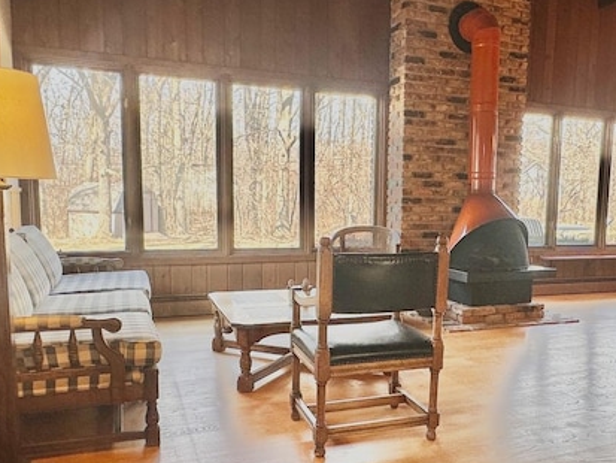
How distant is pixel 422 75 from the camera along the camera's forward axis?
5.38 meters

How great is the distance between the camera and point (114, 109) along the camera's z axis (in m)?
5.19

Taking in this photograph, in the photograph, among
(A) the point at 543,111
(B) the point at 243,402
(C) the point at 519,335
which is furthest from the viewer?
(A) the point at 543,111

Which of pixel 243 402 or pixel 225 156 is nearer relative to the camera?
pixel 243 402

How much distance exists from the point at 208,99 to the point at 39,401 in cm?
342

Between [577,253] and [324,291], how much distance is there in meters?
5.26

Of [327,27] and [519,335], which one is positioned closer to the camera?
[519,335]

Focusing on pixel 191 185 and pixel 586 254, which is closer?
pixel 191 185

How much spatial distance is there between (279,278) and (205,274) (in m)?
0.69

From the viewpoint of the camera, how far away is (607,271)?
668 centimetres

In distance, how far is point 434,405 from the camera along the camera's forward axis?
2636 mm

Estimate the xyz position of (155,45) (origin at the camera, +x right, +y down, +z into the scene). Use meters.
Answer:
(-1.26, -1.55, 5.19)

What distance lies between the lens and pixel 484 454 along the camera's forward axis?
8.11ft

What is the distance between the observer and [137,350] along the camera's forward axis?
8.78 ft

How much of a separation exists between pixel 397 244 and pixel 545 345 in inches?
54.1

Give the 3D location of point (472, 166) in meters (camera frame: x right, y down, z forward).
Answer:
(1.48, -0.58, 5.23)

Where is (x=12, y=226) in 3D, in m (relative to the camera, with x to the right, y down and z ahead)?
(-2.16, -0.03, 4.57)

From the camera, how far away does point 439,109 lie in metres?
5.42

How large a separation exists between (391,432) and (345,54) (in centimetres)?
391

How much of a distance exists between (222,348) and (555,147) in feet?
14.9

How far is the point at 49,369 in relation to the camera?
8.46 ft

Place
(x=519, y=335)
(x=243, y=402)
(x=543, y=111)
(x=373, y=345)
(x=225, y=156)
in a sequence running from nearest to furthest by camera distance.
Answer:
(x=373, y=345) < (x=243, y=402) < (x=519, y=335) < (x=225, y=156) < (x=543, y=111)

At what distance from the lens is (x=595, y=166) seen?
6730mm
